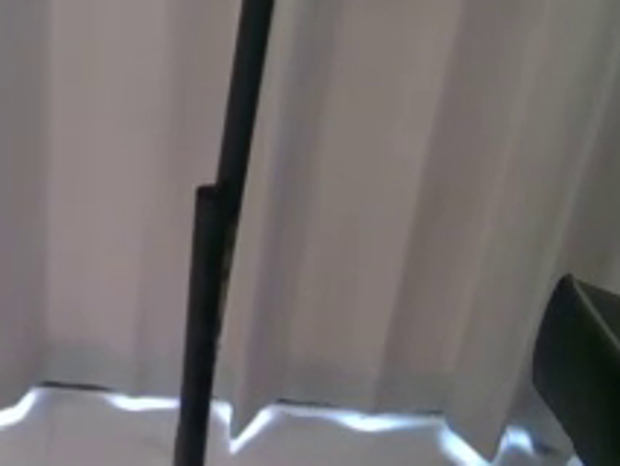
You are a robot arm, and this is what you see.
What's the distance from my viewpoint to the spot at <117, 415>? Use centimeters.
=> Roughly 158.7 cm.
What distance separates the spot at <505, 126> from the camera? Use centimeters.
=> Estimated at 149.8 cm.
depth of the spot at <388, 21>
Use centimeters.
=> 139.6 cm, roughly.
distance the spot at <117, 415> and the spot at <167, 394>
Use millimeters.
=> 107 mm
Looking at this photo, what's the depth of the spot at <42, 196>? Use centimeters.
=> Around 147.2 cm.
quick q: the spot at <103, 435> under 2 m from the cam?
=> yes
